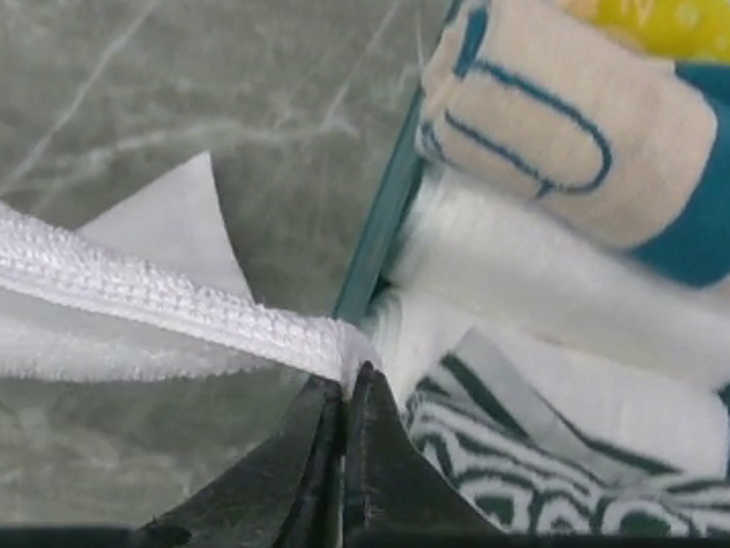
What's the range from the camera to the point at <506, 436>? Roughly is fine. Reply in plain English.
From the lens, the point at <506, 436> is about 35 centimeters away.
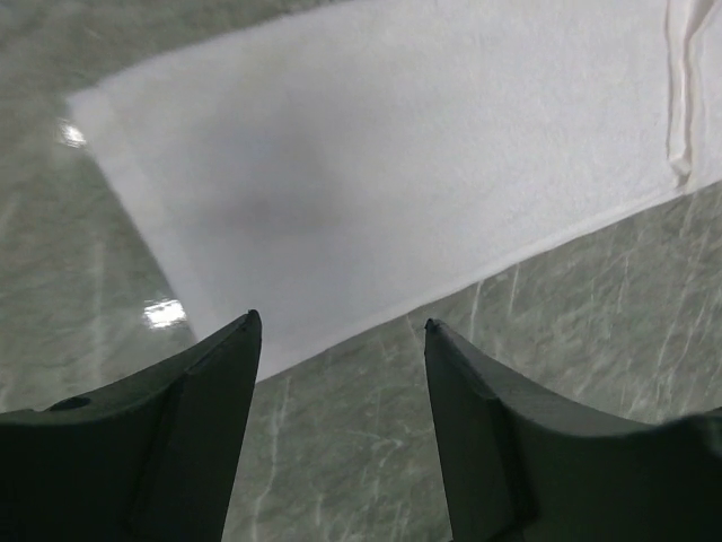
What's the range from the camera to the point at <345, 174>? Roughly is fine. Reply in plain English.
From the lens, the point at <345, 174> is about 25 centimeters away.
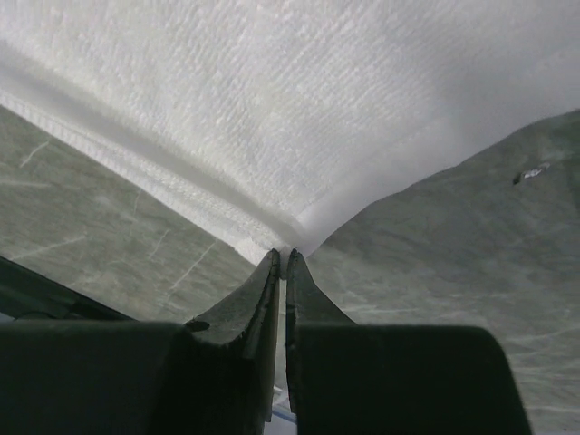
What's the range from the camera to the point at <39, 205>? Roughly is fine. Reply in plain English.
From the lens, the point at <39, 205> is about 19 centimeters away.
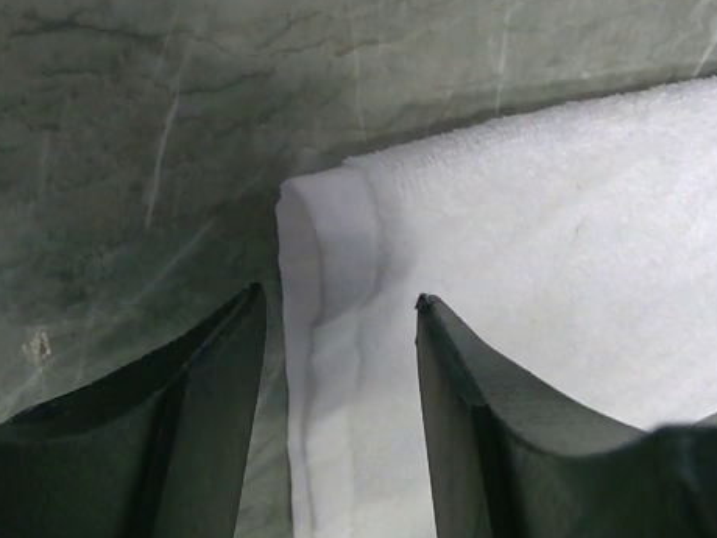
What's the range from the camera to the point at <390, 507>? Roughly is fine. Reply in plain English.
From the lens, the point at <390, 507> is about 24 centimeters away.
